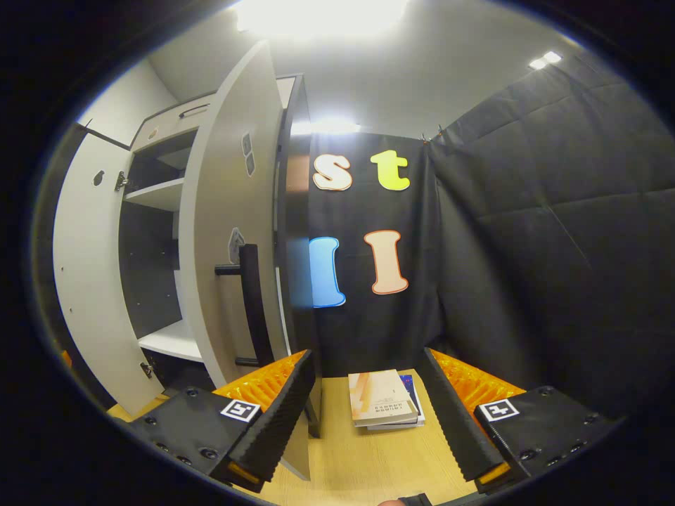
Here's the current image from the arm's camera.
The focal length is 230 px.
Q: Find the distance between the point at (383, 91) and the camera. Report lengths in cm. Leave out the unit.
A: 103.2
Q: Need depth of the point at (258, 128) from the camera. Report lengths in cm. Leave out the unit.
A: 25.2
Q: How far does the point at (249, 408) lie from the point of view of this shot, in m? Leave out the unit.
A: 0.066
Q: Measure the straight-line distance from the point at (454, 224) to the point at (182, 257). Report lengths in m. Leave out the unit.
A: 0.996
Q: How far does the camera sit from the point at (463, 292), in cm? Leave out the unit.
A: 82.1
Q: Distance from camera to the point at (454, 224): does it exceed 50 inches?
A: No.
